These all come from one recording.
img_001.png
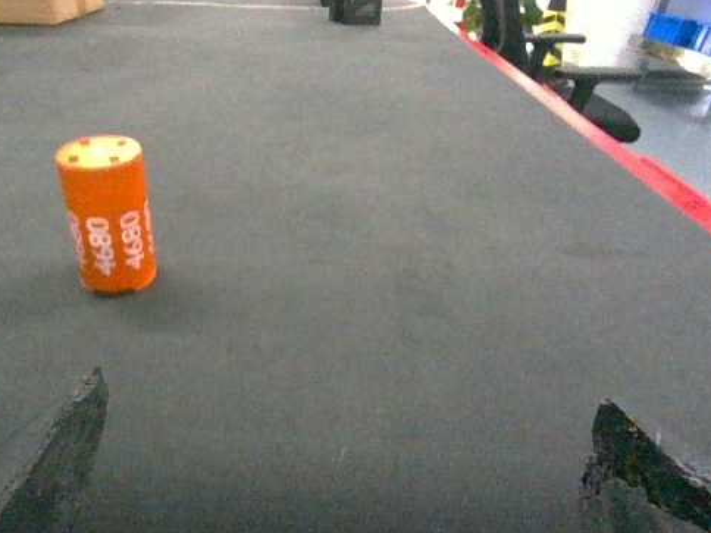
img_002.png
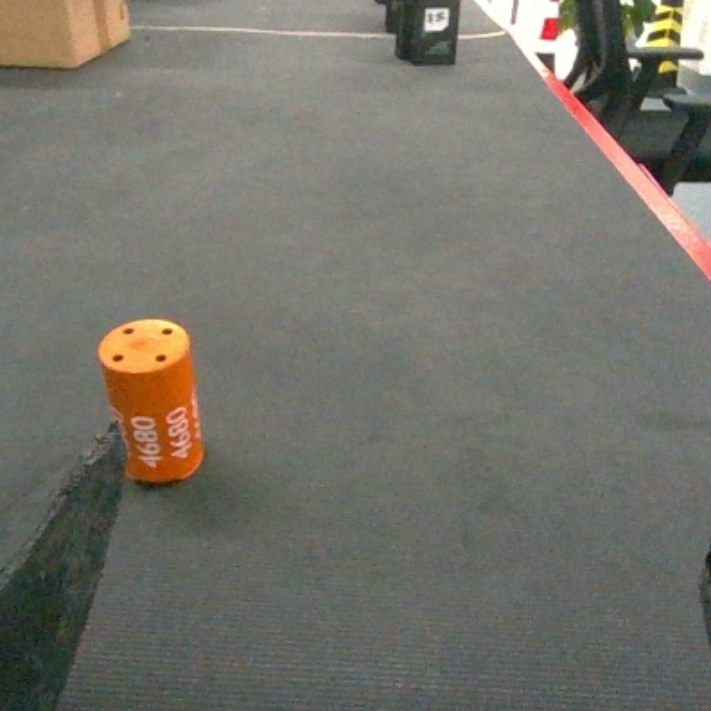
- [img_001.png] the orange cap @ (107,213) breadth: 0.04 meters
